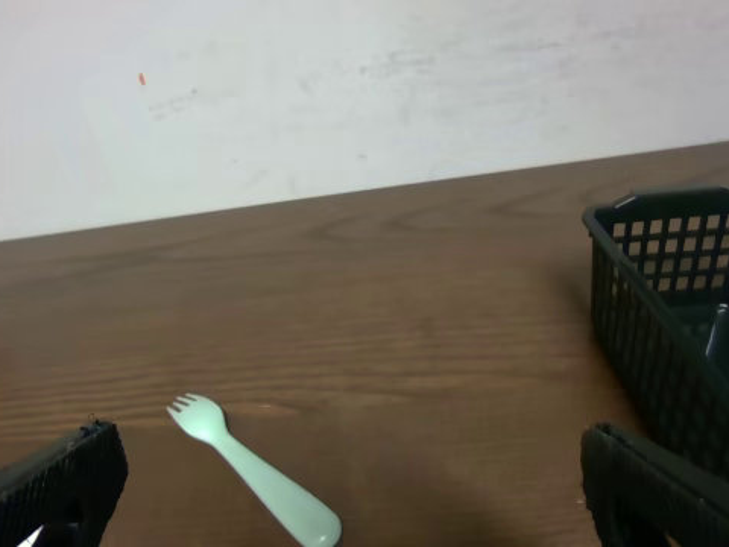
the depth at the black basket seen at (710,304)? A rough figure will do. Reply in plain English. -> 352mm from the camera.
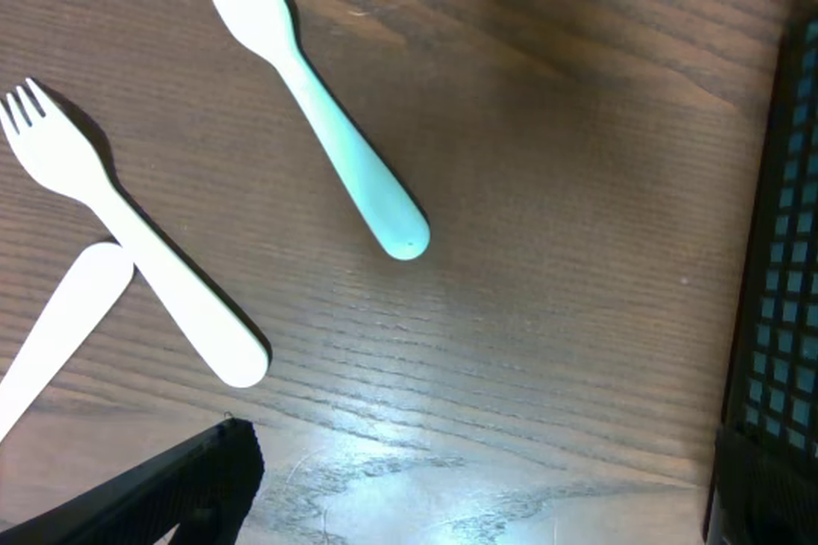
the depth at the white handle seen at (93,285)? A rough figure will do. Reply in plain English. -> 210mm from the camera.
